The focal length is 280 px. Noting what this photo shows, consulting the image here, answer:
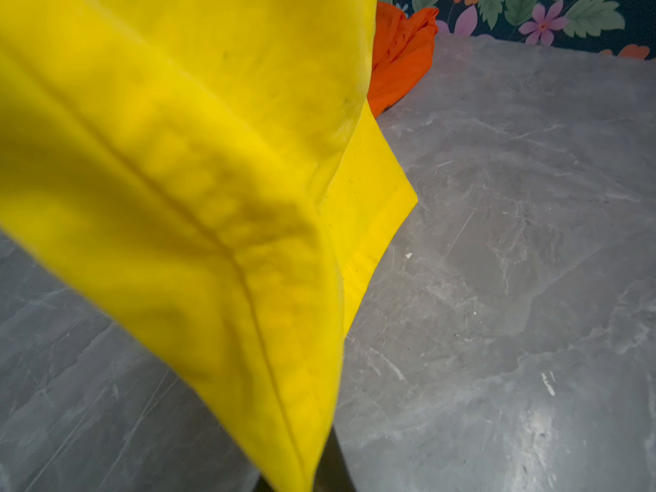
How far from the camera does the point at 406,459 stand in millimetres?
157

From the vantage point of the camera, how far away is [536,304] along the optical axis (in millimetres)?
210

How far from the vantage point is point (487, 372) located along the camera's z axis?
183 mm

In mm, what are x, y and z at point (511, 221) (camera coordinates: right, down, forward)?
(159, -20, 255)

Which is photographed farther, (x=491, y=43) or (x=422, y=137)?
(x=491, y=43)

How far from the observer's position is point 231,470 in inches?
6.00

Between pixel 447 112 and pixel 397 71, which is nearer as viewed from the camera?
pixel 447 112

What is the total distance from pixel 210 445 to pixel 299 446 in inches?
4.80

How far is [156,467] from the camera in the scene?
0.153 metres

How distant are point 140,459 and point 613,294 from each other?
33.4 centimetres

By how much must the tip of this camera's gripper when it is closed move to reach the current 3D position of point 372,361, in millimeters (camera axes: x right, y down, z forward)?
(38, 21, 94)

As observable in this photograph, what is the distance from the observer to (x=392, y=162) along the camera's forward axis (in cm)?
24.2

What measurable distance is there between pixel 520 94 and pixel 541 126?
70mm

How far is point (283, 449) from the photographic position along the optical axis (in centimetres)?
7.0

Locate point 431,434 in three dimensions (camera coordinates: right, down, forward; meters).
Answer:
(0.060, 0.103, 0.164)

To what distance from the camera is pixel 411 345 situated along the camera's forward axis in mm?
193

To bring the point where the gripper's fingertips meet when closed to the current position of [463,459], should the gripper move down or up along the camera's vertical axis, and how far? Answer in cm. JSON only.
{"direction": "down", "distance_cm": 5.9}

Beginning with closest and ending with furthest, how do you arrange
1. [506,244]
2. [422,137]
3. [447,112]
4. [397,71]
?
1. [506,244]
2. [422,137]
3. [447,112]
4. [397,71]

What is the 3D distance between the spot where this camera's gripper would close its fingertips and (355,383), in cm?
9.5

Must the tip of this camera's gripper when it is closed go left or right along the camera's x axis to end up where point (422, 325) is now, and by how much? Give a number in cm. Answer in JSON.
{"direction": "right", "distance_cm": 7.5}

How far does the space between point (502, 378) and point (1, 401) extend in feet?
1.111

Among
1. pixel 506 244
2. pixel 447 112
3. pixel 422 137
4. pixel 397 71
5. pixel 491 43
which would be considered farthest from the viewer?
pixel 491 43

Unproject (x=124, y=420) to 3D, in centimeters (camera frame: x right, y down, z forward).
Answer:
(-13.2, 10.6, 16.6)

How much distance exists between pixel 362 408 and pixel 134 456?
0.141 m

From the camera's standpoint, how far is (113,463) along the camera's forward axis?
0.504 ft

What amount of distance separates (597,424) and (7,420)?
14.48 inches

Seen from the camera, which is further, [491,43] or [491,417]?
[491,43]
